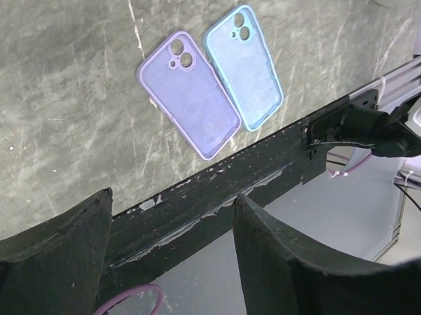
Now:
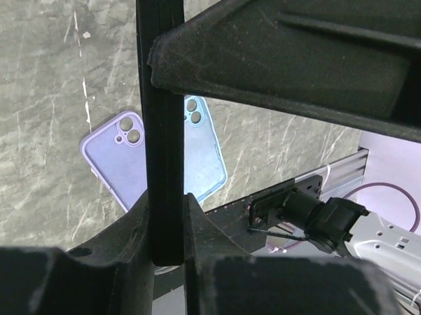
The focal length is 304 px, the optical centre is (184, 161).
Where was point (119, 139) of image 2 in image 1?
[173, 64]
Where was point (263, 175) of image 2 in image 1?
[317, 93]
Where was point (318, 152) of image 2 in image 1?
[371, 63]
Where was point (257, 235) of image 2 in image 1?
[317, 159]
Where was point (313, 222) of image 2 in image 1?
[381, 129]
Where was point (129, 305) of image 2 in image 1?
on the gripper
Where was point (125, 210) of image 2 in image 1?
[188, 141]
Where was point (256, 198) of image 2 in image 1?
[312, 119]
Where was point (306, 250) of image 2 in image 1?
[368, 172]
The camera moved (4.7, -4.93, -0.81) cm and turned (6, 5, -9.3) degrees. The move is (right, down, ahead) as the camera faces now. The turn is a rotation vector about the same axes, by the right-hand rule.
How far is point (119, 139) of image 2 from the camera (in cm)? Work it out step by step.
Same point in image 1: (173, 64)
Lens distortion: small
Without the rotation = (173, 64) rotated by (-6, -5, 9.3) degrees = (160, 95)
Shift in y = 95 - 139 = -44 px
Pixels from centre = 95 - 161 = -66 px
Depth = (focal length × move down - pixels from centre × move ahead) / shift = (304 × (-4.93) - (-66) × (-0.81)) / (-44) = (-1498.72 - 53.46) / (-44) = -1552.18 / (-44) = 35.3 cm
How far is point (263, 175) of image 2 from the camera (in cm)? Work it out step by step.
Same point in image 1: (317, 93)
Lens distortion: small
Without the rotation = (317, 93) rotated by (-6, -5, 9.3) degrees = (291, 146)
Shift in y = 146 - 175 = -29 px
Pixels from centre = 146 - 161 = -15 px
Depth = (focal length × move down - pixels from centre × move ahead) / shift = (304 × (-4.93) - (-15) × (-0.81)) / (-29) = (-1498.72 - 12.15) / (-29) = -1510.87 / (-29) = 52.1 cm
